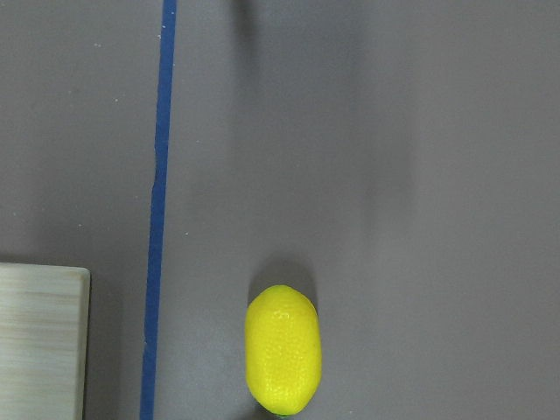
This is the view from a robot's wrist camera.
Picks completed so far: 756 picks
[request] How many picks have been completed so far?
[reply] 756 picks
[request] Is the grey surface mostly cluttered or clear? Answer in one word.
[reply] Clear
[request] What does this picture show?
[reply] A bright yellow, oval, lemon-like object sits on a grey surface near a blue line, with the corner of a pale wooden-looking item at the left.
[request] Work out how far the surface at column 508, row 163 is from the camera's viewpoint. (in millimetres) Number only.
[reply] 307
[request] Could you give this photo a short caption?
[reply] Yellow object on a grey surface
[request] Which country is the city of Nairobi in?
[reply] Nairobi is in Kenya.
